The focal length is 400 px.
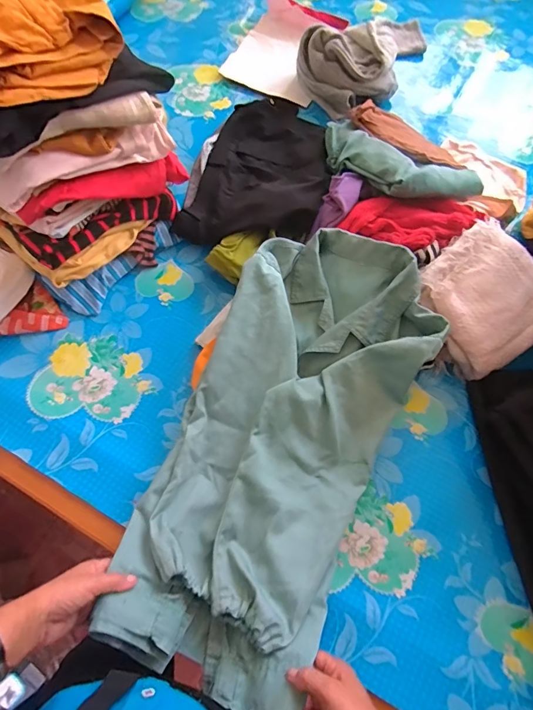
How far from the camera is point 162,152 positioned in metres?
0.688

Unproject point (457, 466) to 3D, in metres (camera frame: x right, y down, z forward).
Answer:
(0.306, 0.178, 0.641)

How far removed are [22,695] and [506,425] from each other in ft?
2.148

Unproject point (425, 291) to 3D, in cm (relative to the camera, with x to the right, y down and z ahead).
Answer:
(25.9, -10.3, 65.3)

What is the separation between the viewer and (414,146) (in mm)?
723

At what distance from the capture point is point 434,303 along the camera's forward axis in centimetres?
64.1

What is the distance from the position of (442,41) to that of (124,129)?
88.4 cm

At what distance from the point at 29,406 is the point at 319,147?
2.428 ft

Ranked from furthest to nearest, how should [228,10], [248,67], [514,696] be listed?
[228,10] > [248,67] > [514,696]

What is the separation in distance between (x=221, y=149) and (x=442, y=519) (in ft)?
2.726

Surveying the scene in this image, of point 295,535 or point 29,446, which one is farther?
point 29,446

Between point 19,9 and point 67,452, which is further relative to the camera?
point 67,452

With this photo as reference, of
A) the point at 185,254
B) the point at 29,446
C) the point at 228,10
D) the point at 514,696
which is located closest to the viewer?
the point at 514,696

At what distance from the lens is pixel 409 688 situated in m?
0.532

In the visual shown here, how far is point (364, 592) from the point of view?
581 millimetres

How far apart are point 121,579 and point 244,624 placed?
0.161 meters

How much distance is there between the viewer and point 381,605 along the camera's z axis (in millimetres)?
571

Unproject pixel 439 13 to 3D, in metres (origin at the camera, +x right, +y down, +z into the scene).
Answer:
(0.449, -0.885, 1.037)

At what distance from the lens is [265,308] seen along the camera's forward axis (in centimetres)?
65.4

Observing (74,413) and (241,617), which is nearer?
(241,617)

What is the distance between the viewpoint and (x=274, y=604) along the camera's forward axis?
19.89 inches

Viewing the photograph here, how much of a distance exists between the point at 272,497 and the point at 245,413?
0.132 meters

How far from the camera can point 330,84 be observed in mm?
862
